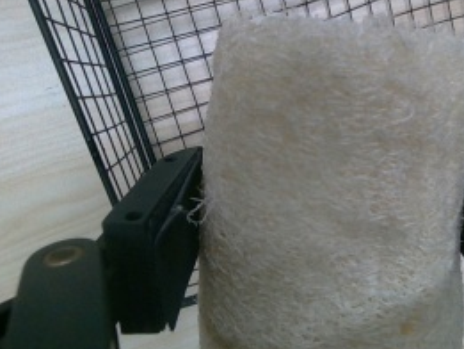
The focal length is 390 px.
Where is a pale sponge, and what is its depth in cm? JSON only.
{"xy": [345, 111], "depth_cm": 7.0}
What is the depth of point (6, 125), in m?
0.193
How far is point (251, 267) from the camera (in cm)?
7.7
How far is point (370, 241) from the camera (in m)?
0.073
